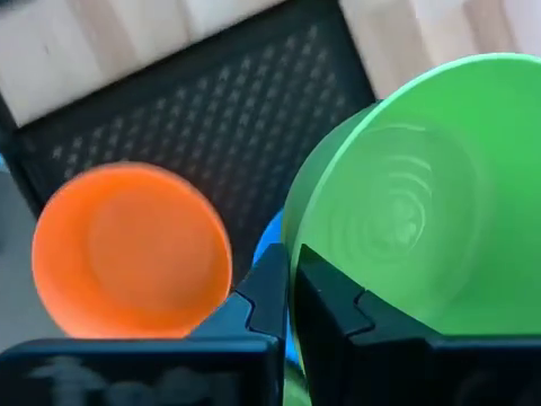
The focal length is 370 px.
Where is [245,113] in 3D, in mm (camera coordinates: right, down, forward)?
(-17, -60, 246)

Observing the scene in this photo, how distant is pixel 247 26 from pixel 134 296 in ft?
0.654

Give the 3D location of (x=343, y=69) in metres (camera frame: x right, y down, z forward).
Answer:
(0.048, -0.088, 0.242)

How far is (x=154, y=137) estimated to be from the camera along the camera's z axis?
0.249 metres

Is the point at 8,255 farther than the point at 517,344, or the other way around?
the point at 8,255

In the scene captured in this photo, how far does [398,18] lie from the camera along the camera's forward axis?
0.786 ft

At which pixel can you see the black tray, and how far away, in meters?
[184, 102], 0.245 meters

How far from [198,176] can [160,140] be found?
0.117 feet

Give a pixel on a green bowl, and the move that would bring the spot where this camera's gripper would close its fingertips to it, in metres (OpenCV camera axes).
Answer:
(443, 193), offset (0.060, -0.022, 0.036)

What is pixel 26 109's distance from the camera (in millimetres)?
245

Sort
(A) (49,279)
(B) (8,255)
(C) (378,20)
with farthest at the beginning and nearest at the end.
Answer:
(B) (8,255) → (C) (378,20) → (A) (49,279)

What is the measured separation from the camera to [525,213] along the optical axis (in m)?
0.139

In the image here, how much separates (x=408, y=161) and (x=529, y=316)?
7.0cm

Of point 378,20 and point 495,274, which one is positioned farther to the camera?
point 378,20

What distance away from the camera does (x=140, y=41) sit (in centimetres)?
23.9

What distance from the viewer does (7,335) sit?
3.815 feet

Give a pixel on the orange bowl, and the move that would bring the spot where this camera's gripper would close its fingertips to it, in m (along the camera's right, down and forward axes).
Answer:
(126, 248), offset (-0.108, 0.014, 0.144)

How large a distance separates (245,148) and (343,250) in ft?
0.427

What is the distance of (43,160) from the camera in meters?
0.248

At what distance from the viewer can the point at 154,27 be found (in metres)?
0.237
